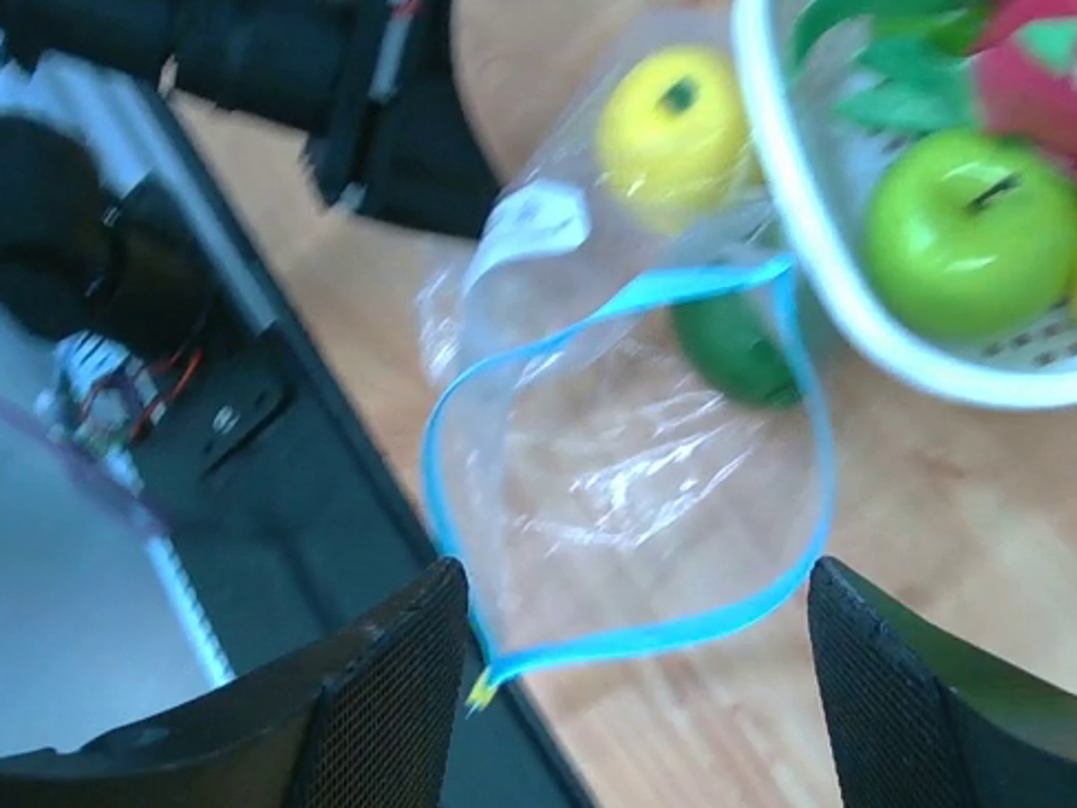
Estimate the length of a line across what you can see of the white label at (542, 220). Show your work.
Physical span ≈ 4.3 cm
Edge pixels: (480, 243), (586, 204)
Span in pixels = √((586 − 480)² + (243 − 204)²) = 113 px
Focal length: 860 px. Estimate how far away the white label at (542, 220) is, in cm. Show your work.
Depth = focal length × physical span / span in pixels = 860 × 4.3 / 113 = 32.7 cm
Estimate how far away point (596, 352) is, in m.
0.409
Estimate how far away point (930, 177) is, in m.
0.305
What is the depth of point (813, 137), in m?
0.356
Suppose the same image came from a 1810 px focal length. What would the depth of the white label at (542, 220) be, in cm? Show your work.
Depth = focal length × physical span / span in pixels = 1810 × 4.3 / 113 = 68.9 cm
